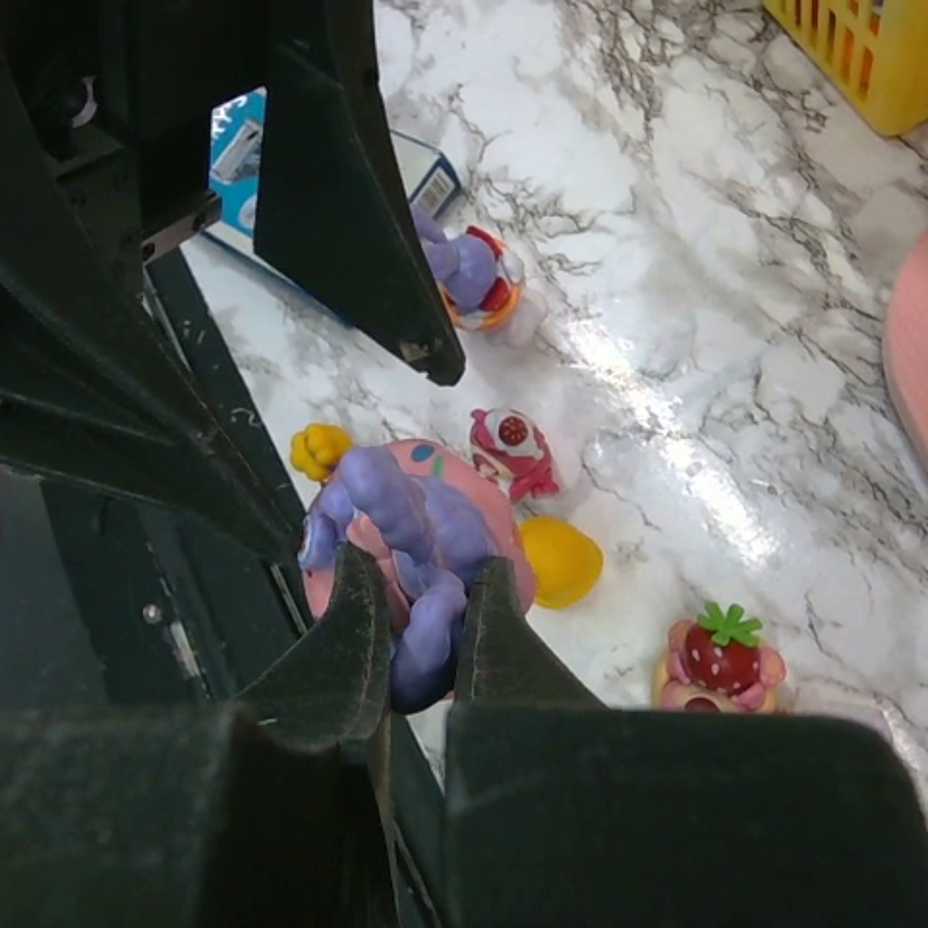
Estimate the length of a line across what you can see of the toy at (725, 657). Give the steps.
Actual size ≈ 4.8 cm
Opposite edges: (664, 656), (782, 659)
Size in the image = √((782 − 664)² + (659 − 656)²) = 118 px
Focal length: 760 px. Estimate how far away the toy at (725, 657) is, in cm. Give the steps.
Distance from the camera = focal length × actual size / size in the image = 760 × 4.8 / 118 = 30.9 cm
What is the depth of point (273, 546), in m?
0.167
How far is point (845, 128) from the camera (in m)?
0.396
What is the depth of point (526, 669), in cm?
8.7
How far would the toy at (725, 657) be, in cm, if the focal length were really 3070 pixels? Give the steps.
Distance from the camera = focal length × actual size / size in the image = 3070 × 4.8 / 118 = 124.9 cm
